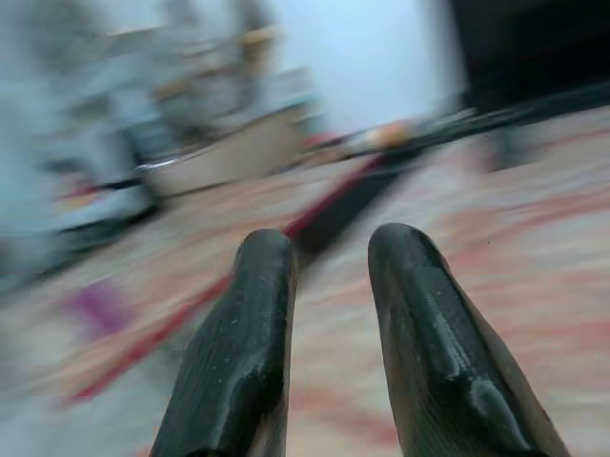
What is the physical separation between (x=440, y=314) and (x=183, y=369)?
43 millimetres

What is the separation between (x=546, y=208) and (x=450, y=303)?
0.480 m

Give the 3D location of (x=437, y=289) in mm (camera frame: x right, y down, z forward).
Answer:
(23, 10, 69)

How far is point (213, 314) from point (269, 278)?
0.51 inches

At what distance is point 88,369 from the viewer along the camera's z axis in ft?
1.723

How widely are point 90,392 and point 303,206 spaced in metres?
0.551

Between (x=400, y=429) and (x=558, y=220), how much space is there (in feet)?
1.445

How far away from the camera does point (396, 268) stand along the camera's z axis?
79 millimetres

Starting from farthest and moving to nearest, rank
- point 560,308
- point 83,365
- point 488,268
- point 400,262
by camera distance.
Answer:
point 83,365
point 488,268
point 560,308
point 400,262

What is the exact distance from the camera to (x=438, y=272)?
73 mm

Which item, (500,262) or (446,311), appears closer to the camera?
(446,311)

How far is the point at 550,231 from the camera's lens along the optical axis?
0.413 m

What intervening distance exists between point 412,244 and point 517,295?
0.306 meters

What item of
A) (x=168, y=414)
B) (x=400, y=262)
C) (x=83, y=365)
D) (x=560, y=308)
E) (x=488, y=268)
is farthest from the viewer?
(x=83, y=365)

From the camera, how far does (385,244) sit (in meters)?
0.091

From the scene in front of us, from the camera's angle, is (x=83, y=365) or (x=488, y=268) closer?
(x=488, y=268)

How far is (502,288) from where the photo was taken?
35.4 cm

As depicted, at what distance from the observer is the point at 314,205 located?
34.53 inches

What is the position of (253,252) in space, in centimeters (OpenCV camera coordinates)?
(-1.2, 0.5, 8.7)

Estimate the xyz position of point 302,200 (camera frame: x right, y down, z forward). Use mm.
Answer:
(-12, -77, 947)

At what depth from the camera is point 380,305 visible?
90 mm

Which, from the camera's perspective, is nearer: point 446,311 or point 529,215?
point 446,311

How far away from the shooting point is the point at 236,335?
0.060 meters
